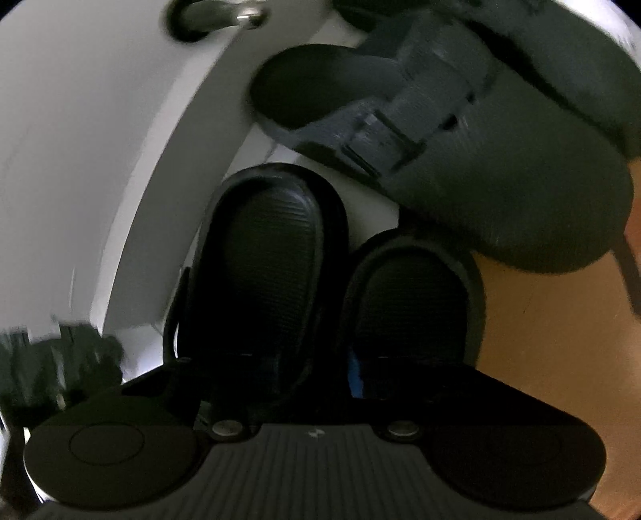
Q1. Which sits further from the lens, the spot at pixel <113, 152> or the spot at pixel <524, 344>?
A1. The spot at pixel <524, 344>

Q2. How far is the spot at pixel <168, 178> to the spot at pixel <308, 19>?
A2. 16.1 cm

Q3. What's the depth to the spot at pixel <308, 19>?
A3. 16.9 cm

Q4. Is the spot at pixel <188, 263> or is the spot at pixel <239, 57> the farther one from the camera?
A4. The spot at pixel <188, 263>

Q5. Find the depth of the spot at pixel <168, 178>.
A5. 16.9 cm

